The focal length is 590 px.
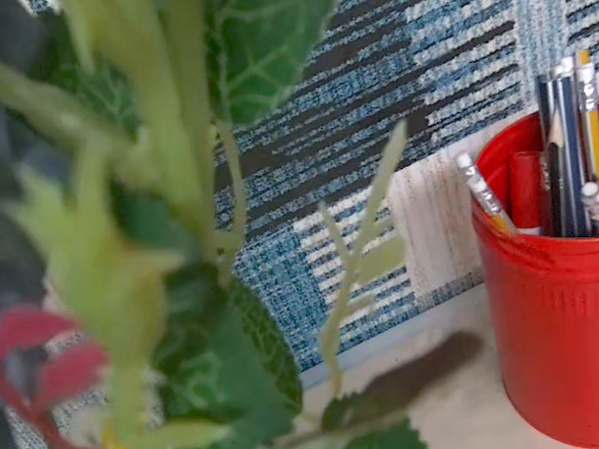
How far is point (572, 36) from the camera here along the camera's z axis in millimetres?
401

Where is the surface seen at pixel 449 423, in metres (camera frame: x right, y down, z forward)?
(0.097, 0.122, 0.373)

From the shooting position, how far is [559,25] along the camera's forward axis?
0.395 m

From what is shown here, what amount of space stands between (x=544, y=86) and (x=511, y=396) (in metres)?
0.178

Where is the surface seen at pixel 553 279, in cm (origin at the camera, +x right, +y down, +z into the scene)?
(11.7, 2.5, 27.0)

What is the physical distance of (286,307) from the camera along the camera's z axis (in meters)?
0.441

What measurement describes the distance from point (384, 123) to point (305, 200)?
0.071 m

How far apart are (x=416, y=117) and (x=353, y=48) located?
0.211 feet

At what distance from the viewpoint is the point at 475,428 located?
1.197 feet

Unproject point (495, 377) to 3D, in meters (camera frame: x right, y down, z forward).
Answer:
(0.131, 0.097, 0.387)

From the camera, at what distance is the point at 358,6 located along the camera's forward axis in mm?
355

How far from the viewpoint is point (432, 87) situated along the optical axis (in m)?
0.391

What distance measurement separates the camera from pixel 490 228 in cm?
28.6

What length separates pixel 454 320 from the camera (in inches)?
17.14

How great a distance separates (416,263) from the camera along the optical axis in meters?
0.452
